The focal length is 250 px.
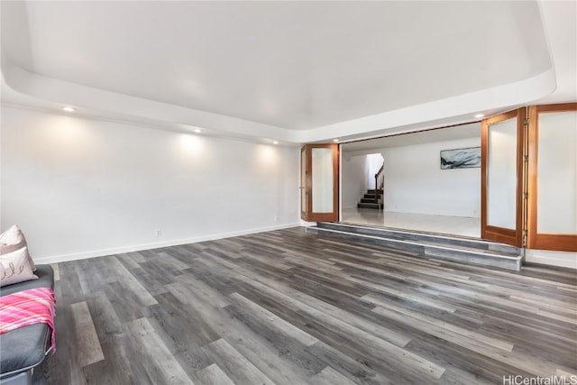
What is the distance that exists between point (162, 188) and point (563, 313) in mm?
6119

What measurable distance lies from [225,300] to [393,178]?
8755mm

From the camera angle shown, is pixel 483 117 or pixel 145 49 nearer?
pixel 145 49

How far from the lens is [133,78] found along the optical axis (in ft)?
11.9

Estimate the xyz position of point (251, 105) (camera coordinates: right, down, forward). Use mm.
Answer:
(-694, -1662, 4828)

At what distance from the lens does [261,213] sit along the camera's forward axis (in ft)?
23.0

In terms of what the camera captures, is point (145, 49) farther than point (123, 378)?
Yes

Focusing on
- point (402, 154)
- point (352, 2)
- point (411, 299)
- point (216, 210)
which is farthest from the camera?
point (402, 154)

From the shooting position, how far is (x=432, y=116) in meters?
4.65

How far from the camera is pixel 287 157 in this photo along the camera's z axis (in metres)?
7.62

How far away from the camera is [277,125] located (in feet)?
21.2

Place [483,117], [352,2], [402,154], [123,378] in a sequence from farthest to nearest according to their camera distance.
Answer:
1. [402,154]
2. [483,117]
3. [352,2]
4. [123,378]

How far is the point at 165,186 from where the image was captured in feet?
17.4

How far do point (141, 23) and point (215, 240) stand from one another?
444 centimetres

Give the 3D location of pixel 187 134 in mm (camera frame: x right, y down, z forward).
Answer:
(-2243, -1276, 5617)

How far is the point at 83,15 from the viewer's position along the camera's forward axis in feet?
7.60

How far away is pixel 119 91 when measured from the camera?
4.12 m

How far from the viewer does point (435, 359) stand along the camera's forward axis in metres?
1.84

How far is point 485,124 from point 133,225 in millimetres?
6827

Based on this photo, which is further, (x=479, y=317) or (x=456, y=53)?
(x=456, y=53)

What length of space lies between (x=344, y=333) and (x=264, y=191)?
5.17m

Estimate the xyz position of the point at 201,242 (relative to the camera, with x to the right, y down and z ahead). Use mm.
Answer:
(-1962, 1118, 5727)

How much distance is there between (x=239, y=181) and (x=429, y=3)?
17.0ft
